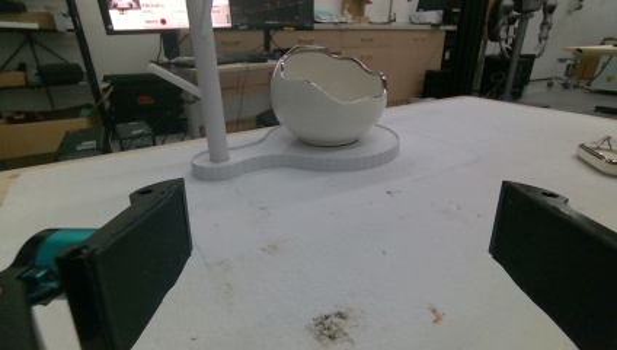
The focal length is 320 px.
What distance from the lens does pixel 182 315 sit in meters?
0.164

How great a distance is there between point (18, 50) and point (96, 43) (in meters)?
0.518

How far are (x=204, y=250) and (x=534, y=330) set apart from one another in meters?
0.194

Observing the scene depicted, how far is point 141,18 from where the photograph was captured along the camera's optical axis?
4.714 feet

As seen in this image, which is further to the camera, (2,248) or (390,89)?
(390,89)

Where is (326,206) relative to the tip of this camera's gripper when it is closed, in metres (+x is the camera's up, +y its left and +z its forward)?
(-0.019, -0.006, 0.154)

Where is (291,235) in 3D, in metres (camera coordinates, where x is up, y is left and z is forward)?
(-0.044, 0.012, 0.229)

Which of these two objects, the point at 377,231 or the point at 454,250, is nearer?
the point at 454,250

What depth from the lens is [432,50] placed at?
3.117 metres

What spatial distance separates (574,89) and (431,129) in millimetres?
4991

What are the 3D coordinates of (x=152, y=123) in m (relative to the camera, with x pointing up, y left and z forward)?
(0.407, 1.229, 2.468)

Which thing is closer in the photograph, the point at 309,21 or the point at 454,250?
the point at 454,250

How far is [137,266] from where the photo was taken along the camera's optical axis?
66 mm

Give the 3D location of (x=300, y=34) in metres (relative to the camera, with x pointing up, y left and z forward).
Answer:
(1.087, 0.064, 2.435)

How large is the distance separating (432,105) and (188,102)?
1433 mm

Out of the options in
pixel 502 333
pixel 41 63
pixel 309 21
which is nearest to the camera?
pixel 502 333

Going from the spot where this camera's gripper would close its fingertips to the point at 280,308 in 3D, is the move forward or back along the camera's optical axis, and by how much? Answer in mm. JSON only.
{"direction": "forward", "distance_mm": 55}

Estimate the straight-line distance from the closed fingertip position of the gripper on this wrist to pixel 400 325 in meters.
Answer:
0.089

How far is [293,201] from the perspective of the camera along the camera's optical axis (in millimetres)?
274

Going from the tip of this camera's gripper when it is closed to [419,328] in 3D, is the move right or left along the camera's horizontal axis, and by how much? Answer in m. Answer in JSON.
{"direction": "right", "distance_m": 0.046}

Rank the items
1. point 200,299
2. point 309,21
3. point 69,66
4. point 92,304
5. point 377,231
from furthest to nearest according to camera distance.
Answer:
point 69,66, point 309,21, point 377,231, point 200,299, point 92,304

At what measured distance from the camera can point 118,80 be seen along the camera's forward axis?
230.5cm

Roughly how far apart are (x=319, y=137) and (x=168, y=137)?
2376 mm

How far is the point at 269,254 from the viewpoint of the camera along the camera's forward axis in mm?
210

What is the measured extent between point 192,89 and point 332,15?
267.4 cm

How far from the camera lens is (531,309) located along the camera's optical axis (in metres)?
0.166

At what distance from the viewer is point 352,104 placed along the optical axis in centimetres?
32.1
